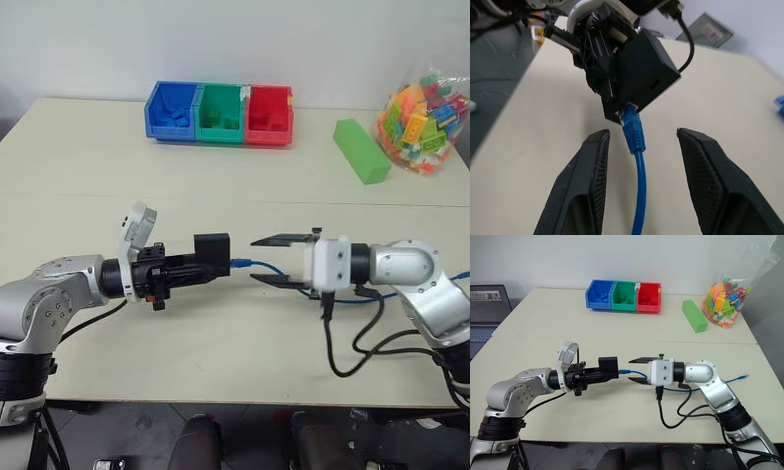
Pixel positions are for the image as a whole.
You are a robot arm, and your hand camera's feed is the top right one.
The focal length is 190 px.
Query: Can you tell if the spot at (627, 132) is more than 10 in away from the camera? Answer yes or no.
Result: No
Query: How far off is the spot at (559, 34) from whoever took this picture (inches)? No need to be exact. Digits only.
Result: 7
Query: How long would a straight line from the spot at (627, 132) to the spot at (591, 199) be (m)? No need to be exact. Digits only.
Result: 0.08
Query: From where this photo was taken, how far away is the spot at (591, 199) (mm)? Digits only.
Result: 61
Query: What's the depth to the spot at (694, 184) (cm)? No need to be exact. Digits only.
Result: 8
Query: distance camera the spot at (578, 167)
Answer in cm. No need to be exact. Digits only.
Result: 7
